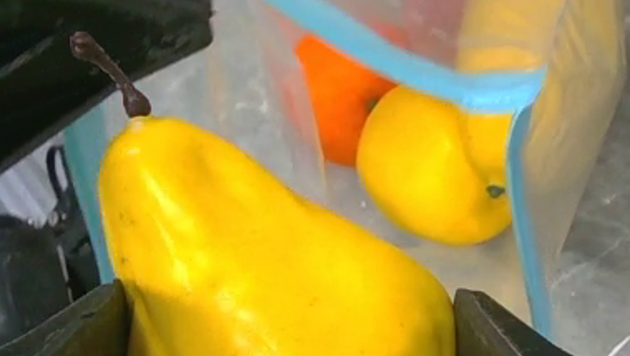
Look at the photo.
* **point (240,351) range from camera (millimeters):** 123
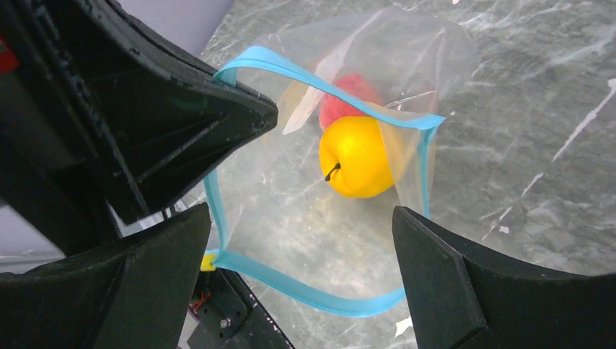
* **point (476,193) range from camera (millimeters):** 312
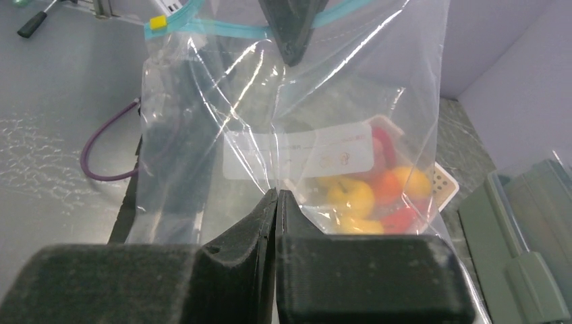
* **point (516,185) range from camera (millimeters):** 507
